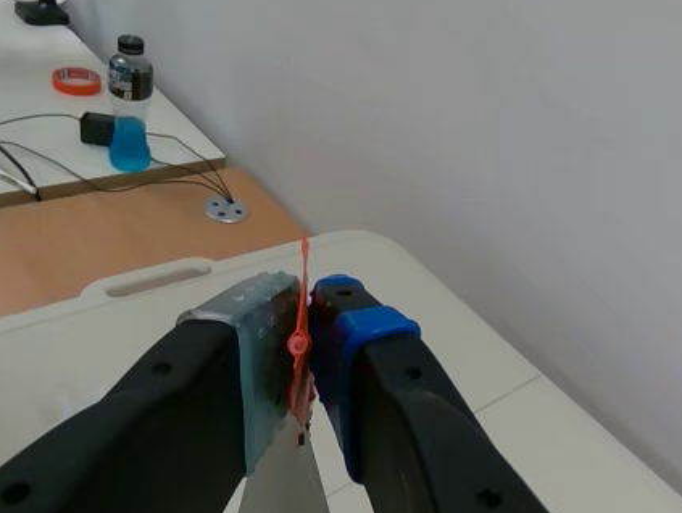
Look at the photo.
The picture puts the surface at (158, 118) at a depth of 125.4 cm.
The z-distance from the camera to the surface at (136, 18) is 135.6 cm.
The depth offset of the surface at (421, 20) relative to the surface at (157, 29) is -50.9 cm.
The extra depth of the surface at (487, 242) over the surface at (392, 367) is 70.5 cm.
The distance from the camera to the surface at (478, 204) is 79.2 cm.
